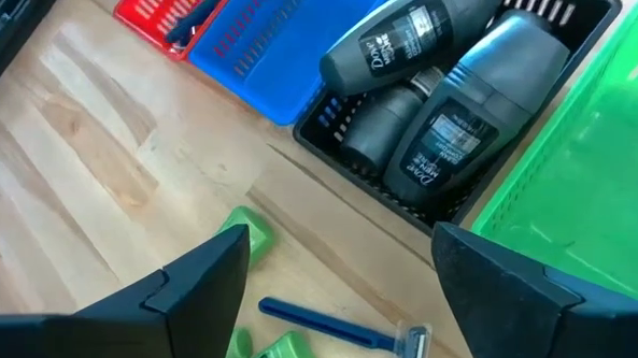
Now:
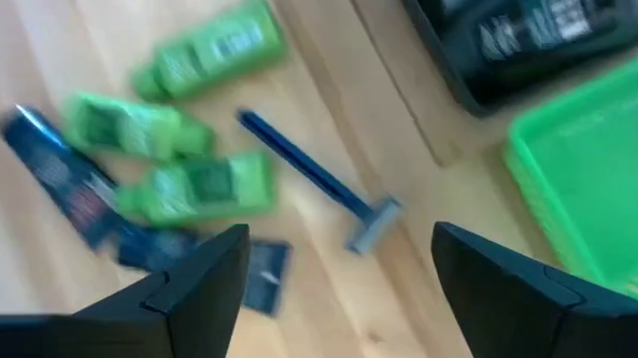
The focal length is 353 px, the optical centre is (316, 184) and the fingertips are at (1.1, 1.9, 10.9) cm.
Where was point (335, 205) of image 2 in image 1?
[372, 352]
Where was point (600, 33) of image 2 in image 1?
[490, 140]
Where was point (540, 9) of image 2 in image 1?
[439, 141]
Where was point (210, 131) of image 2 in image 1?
[245, 332]
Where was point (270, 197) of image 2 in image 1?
out of view
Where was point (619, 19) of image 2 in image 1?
[497, 126]
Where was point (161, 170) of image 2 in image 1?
out of view
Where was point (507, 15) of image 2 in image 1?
[420, 153]
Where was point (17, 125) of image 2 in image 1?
out of view
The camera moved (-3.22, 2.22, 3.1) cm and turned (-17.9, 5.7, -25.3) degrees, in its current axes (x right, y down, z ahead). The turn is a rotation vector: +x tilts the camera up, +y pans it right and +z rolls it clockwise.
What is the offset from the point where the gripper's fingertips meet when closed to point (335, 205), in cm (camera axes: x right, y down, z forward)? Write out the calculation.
Same point in image 1: (372, 352)
Lens distortion: small
With the camera's turn undone = (372, 352) rotated by (17.9, -5.7, 25.3) degrees = (287, 233)
Parallax in x = 287 - 335 = -48 px
Pixels from centre = 287 - 316 = -29 px
Depth = (focal length × move right - pixels from centre × move ahead) / parallax = (353 × (-3.22) - (-29) × 3.1) / (-48) = (-1136.66 - (-89.9)) / (-48) = -1046.76 / (-48) = 21.8 cm
Right of the camera = (x - centre x) × depth / focal length = (335 - 316) × 21.8 / 353 = 1.2 cm
Down from the camera = (y - centre y) × depth / focal length = (205 - 184) × 21.8 / 353 = 1.3 cm
From the fingertips = (right, down, depth) - fingertips = (1.2, 1.3, 21.8) - (1.1, 1.9, 10.9) = (0.1, -0.6, 10.9) cm
Would the fingertips close on that exact spot? no
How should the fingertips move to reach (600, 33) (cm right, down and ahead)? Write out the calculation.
Same point in image 1: (490, 140)
Lens distortion: small
With the camera's turn undone = (490, 140) rotated by (17.9, -5.7, 25.3) degrees = (483, 104)
Parallax in x = 483 - 600 = -117 px
Pixels from centre = 483 - 316 = 167 px
Depth = (focal length × move right - pixels from centre × move ahead) / parallax = (353 × (-3.22) - 167 × 3.1) / (-117) = (-1136.66 - 517.7) / (-117) = -1654.36 / (-117) = 14.1 cm
Right of the camera ≈ 11.5 cm
Down from the camera ≈ -6.1 cm
From the fingertips = (right, down, depth) - fingertips = (11.5, -6.1, 14.1) - (1.1, 1.9, 10.9) = (10.4, -8.0, 3.2) cm
Would the fingertips close on that exact spot? no
